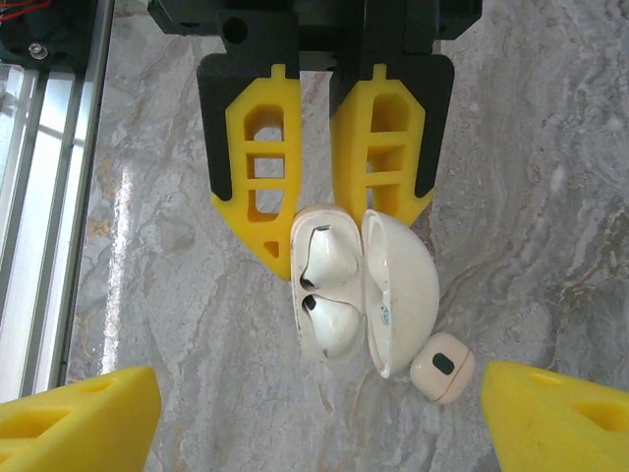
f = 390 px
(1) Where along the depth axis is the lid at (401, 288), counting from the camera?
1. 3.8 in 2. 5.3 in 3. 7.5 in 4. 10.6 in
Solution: 1
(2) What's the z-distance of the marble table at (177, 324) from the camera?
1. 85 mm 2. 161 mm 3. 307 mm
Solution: 3
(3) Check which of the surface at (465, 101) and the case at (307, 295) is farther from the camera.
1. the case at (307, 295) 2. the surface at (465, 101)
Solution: 2
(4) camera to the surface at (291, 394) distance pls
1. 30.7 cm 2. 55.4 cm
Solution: 1
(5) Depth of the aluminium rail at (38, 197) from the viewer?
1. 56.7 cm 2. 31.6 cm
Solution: 2
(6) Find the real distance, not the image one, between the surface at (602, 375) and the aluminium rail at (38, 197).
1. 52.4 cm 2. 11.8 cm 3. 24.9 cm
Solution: 1
